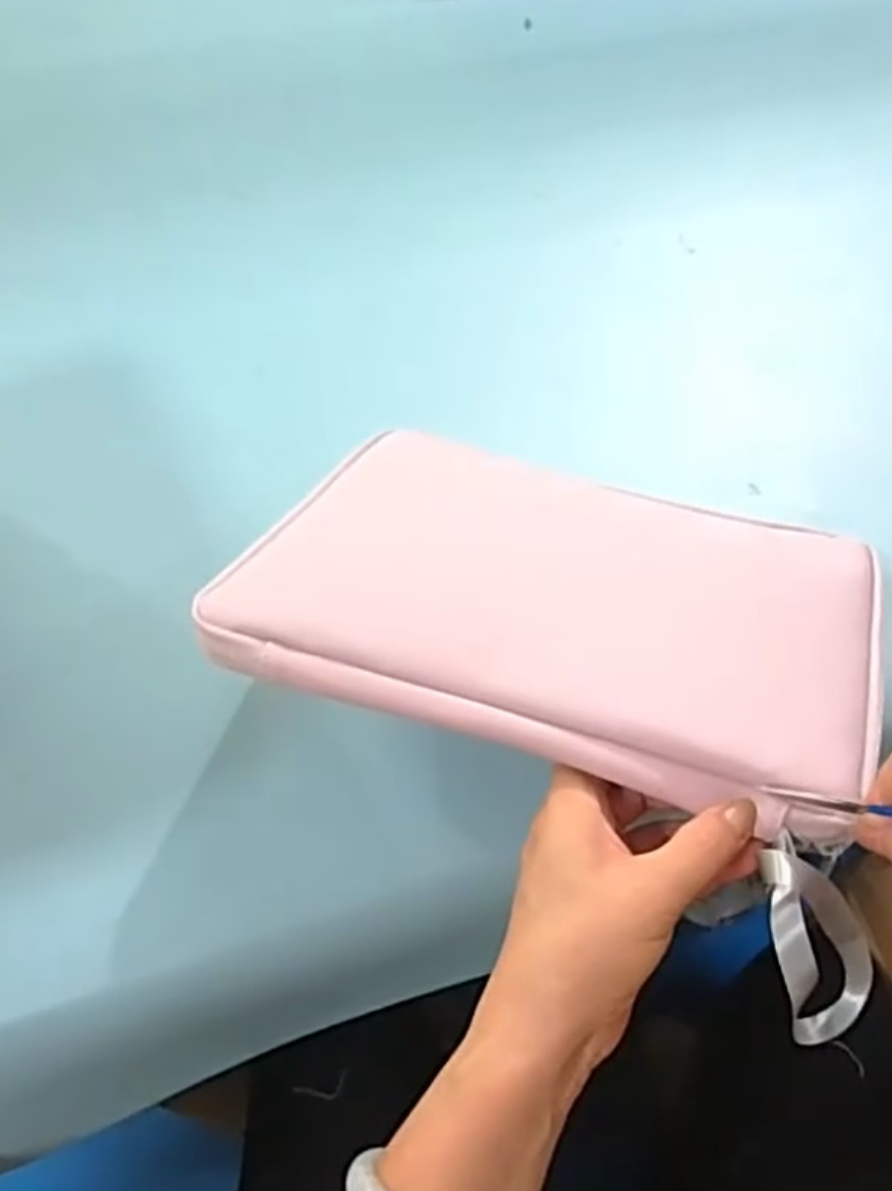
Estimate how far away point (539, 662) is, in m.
0.415
